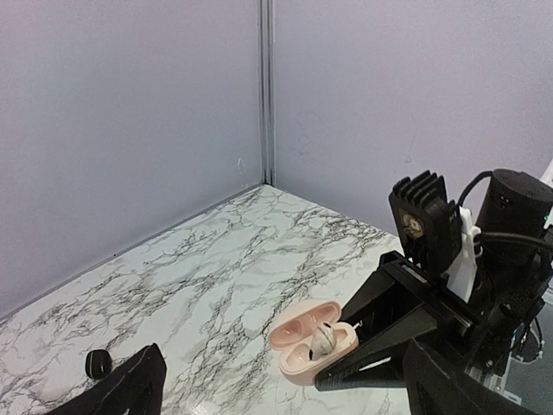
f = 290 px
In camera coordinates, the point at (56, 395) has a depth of thirty-one centimetres.
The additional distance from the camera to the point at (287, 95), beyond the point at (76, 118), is thirty-three centimetres.
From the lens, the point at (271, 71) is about eighty centimetres away.
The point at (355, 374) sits sixteen centimetres from the camera.
